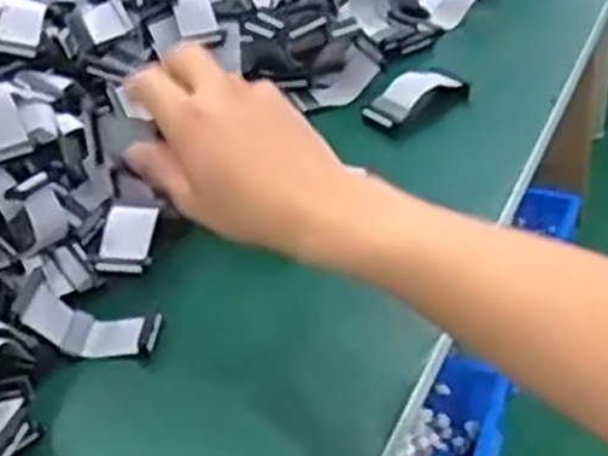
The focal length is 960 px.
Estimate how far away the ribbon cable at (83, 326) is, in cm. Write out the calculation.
Opposite edges: (6, 282), (157, 340)
True size: about 10.3 cm
Size in pixels = sqrt((157 - 6)^2 + (340 - 282)^2) = 162 px
Distance = focal length * true size / size in pixels = 960 * 10.3 / 162 = 61.0 cm
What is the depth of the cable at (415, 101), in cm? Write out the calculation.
Opposite edges: (365, 120), (453, 76)
True size: about 8.2 cm
Size in pixels = sqrt((453 - 365)^2 + (120 - 76)^2) = 98 px
Distance = focal length * true size / size in pixels = 960 * 8.2 / 98 = 80.3 cm
